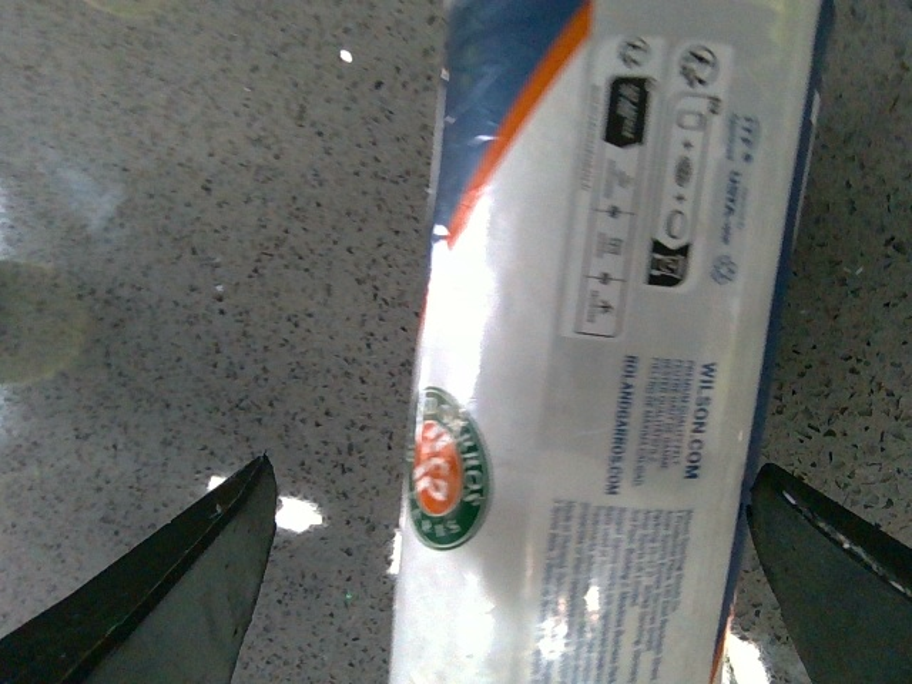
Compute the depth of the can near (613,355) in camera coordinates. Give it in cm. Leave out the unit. 8.2
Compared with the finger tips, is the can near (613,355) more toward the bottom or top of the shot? top
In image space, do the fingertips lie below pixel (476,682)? no
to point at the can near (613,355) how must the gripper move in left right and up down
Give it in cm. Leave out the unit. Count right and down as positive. [+1.5, -2.8]
